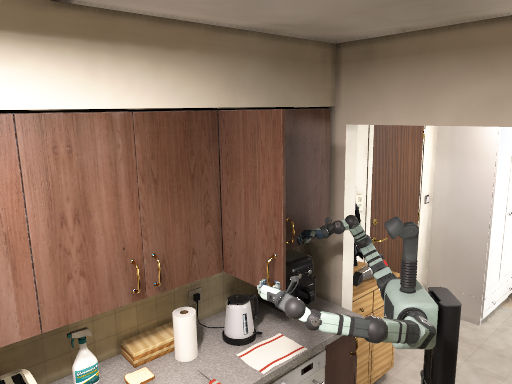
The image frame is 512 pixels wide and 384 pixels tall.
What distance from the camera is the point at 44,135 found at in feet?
4.46

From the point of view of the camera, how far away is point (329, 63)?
7.382ft

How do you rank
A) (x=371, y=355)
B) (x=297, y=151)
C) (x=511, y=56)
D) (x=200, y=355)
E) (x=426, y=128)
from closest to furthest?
(x=511, y=56)
(x=200, y=355)
(x=297, y=151)
(x=371, y=355)
(x=426, y=128)

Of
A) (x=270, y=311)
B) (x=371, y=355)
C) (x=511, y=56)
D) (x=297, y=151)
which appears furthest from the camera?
(x=371, y=355)

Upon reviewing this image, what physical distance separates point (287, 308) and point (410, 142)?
2.82 metres

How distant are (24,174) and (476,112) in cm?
179.2

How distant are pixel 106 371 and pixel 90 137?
3.685ft

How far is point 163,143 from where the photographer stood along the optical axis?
5.439 feet

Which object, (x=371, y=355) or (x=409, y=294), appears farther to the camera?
(x=371, y=355)

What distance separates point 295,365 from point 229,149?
1.12m

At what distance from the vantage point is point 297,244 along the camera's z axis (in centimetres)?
230.1

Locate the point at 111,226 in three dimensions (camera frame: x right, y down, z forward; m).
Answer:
(-0.548, 0.131, 1.558)

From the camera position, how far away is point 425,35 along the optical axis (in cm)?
189.9

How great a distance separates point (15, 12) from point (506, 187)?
4.15 meters

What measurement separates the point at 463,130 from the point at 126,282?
342.5 centimetres

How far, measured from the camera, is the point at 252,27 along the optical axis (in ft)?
5.86

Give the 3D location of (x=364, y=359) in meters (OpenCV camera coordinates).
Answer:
(0.775, 1.196, 2.933)

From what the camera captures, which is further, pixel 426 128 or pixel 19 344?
pixel 426 128

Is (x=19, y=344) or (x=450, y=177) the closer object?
(x=19, y=344)

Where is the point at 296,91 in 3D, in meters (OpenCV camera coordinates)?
(0.208, -0.516, 2.106)

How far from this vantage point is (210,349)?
2.07m

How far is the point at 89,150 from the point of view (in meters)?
1.47

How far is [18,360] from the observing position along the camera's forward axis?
172.9cm
